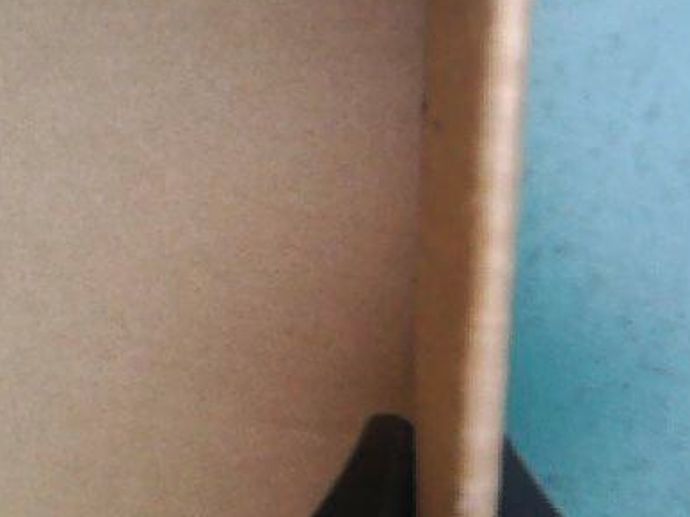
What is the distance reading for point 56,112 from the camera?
178mm

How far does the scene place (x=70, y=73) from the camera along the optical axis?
17.7 cm

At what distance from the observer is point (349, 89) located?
0.564ft

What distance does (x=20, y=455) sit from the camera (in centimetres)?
18.6

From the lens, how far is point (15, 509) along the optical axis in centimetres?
18.7

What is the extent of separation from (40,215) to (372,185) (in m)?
0.066

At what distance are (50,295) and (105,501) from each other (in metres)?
0.043

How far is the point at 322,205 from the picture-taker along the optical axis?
6.86 inches

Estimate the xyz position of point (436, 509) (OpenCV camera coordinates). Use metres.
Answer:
(0.009, 0.024, 0.085)

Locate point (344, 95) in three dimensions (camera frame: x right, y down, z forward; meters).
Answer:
(0.000, -0.032, 0.172)

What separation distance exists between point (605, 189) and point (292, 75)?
67 mm

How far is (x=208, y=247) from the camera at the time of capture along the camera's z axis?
177 mm

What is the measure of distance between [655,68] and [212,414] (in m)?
0.113

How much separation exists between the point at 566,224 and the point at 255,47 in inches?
2.82

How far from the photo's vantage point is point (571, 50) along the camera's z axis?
6.88 inches

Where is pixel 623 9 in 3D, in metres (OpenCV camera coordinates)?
(0.056, -0.050, 0.173)

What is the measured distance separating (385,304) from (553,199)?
41mm

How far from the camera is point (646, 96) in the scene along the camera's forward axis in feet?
0.570
